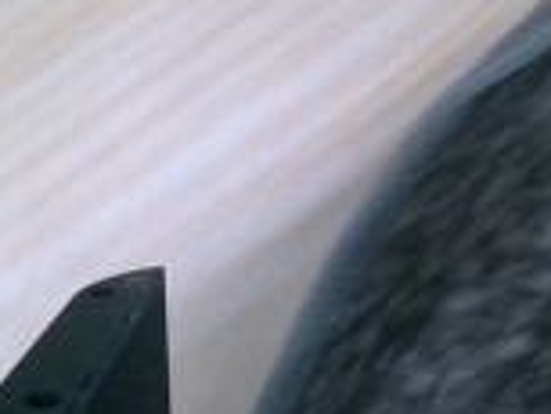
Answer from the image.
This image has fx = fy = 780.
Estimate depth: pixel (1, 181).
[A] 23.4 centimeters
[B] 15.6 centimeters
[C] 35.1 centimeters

B

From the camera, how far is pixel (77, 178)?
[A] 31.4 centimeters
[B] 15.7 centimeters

B

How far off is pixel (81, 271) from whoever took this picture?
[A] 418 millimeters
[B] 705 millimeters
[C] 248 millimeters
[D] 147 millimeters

D

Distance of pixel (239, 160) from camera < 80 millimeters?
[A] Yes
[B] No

B

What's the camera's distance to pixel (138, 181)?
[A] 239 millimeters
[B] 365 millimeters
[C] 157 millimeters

C

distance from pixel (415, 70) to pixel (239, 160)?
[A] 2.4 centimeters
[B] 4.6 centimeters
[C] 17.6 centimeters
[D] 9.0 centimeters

B

